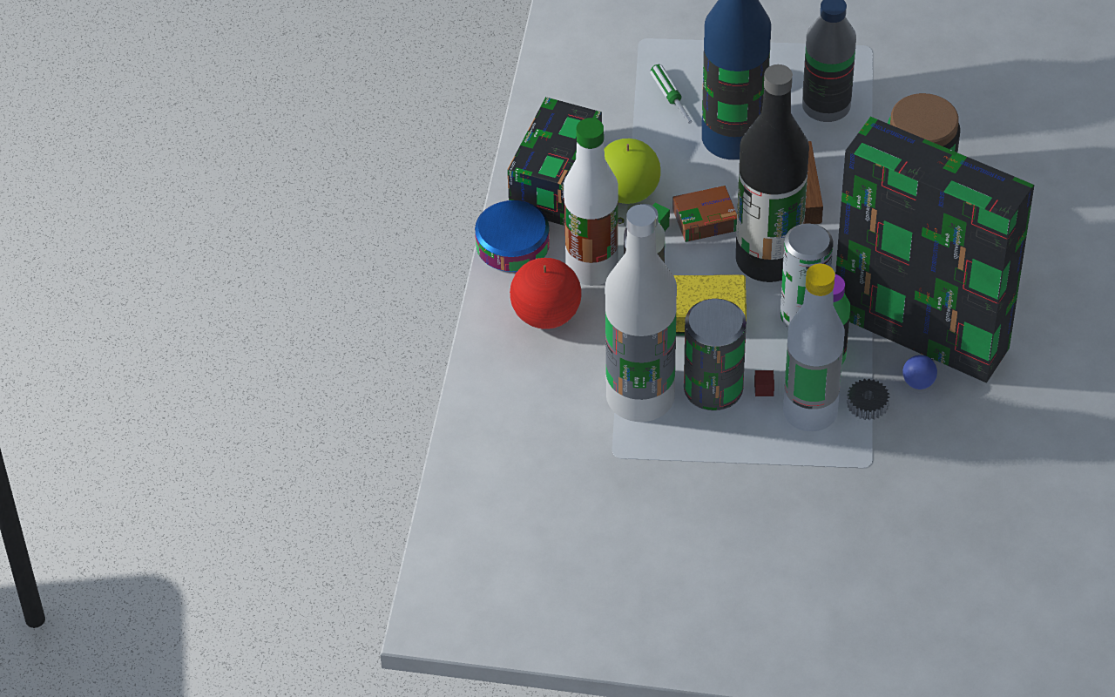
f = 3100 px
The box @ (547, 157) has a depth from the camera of 11.6 feet.
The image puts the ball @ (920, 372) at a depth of 11.1 feet.
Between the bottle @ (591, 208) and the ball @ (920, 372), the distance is 1.3 feet.
